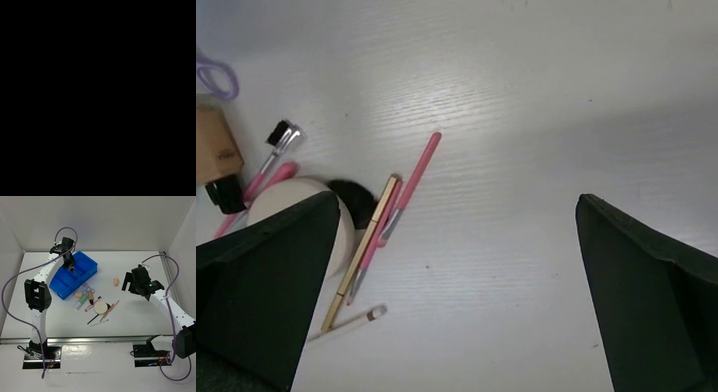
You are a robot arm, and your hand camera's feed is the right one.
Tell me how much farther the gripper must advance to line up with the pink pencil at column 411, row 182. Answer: That'd be 0.11m.
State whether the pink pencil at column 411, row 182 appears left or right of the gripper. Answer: Easy: left.
